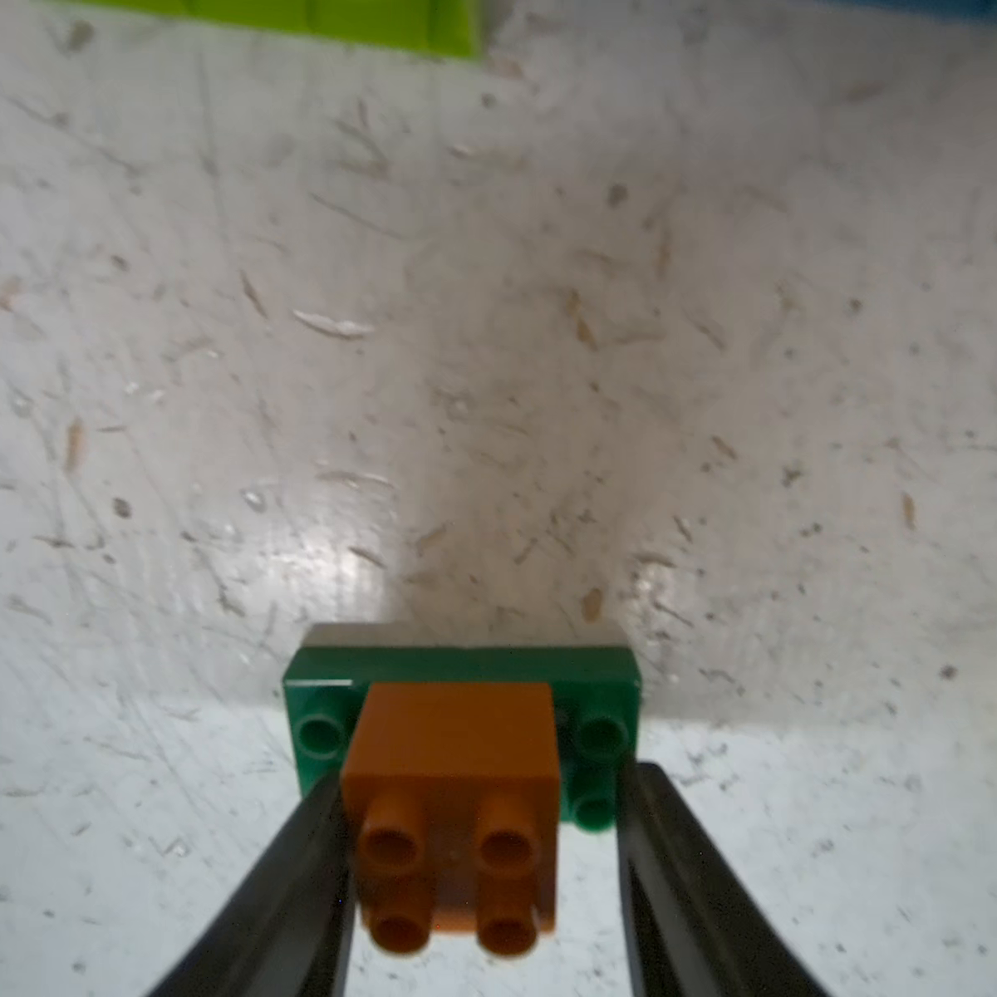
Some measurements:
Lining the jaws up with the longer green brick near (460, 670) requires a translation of 4 mm to the left and 15 mm up.
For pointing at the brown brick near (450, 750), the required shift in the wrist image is up.
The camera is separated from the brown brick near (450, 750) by 83 mm.
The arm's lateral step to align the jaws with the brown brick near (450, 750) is 5 mm to the left.
